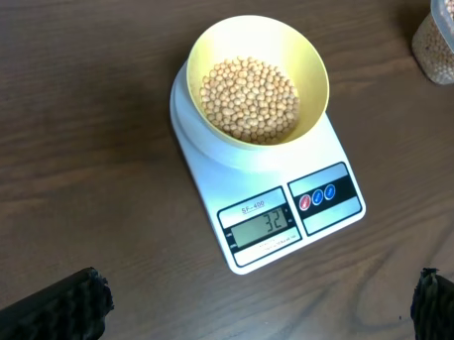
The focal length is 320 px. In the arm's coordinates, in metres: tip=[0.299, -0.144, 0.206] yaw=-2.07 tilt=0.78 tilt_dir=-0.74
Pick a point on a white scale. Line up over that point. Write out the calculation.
White scale: at (280, 193)
Where the gripper would land: (209, 281)
Offset right in the image: about 0.060 m
Offset up in the image: about 0.080 m
Image right, in the arm's axes = (cos(yaw), sin(yaw)) = (cos(-2.07), sin(-2.07)) = (-0.479, -0.878)
Image up, in the arm's axes = (-sin(yaw), cos(yaw)) = (0.878, -0.479)
Move = offset right * image right + offset up * image up = 0.060 * (-0.479, -0.878) + 0.080 * (0.878, -0.479) = (0.041, -0.091) m
Goal = tip + move = (0.299, -0.144) + (0.041, -0.091) = (0.340, -0.235) m
Length of the move = sqrt(0.041^2 + (-0.091)^2) = 0.100 m
Already lined up (within 0.02 m)? 0.100 >= 0.02, so no
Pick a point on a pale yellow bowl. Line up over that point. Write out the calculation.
Pale yellow bowl: at (254, 36)
Where the gripper would land: (209, 281)
Offset right in the image: about 0.022 m
Offset up in the image: about 0.209 m
Image right, in the arm's axes = (cos(yaw), sin(yaw)) = (cos(-2.07), sin(-2.07)) = (-0.479, -0.878)
Image up, in the arm's axes = (-sin(yaw), cos(yaw)) = (0.878, -0.479)
Move = offset right * image right + offset up * image up = 0.022 * (-0.479, -0.878) + 0.209 * (0.878, -0.479) = (0.173, -0.119) m
Goal = tip + move = (0.299, -0.144) + (0.173, -0.119) = (0.472, -0.263) m
Length of the move = sqrt(0.173^2 + (-0.119)^2) = 0.210 m
Already lined up (within 0.02 m)? 0.210 >= 0.02, so no
